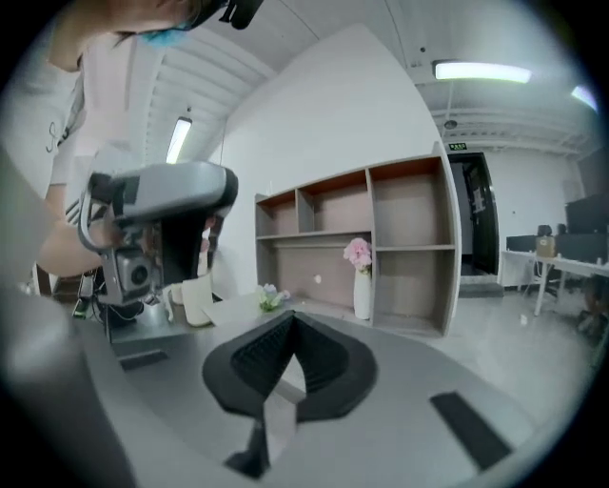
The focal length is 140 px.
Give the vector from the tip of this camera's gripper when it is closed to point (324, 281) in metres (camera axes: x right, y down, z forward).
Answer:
(0.134, 0.144, 0.598)

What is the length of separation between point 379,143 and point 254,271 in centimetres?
114.6

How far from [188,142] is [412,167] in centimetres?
320.4

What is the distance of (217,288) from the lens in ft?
5.390

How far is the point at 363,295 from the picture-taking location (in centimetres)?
49.2

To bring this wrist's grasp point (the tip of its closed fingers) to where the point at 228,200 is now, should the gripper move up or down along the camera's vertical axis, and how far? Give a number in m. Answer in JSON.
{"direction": "up", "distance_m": 0.079}

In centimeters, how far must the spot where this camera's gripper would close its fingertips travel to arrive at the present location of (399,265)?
55.3

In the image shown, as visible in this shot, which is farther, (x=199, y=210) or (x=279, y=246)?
(x=279, y=246)

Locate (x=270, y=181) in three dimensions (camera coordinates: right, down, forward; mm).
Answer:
(-200, -433, 963)

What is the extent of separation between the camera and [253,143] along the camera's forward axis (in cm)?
111.3

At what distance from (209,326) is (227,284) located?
471mm

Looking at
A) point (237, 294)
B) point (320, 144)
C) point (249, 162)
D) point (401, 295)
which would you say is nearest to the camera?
point (401, 295)

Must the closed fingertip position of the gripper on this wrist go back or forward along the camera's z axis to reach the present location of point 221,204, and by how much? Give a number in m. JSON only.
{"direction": "back", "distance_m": 0.027}

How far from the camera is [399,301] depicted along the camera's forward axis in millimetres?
484

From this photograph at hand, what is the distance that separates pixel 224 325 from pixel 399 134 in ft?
3.494

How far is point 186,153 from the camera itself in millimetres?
2162

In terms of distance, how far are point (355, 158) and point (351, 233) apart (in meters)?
0.371

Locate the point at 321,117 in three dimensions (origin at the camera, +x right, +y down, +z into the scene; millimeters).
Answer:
(133, -744, 691)

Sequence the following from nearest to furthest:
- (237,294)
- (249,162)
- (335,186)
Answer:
(335,186)
(249,162)
(237,294)

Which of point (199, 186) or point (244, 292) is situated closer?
point (199, 186)

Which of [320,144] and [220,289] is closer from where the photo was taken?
[320,144]

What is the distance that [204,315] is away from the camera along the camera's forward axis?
1.136m

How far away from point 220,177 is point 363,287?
1.793ft

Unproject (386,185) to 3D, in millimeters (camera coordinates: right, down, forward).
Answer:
(354, -231, 504)

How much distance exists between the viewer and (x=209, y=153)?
1.910 m

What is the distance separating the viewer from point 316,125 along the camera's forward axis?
71.5 cm

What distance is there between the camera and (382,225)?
52.6cm
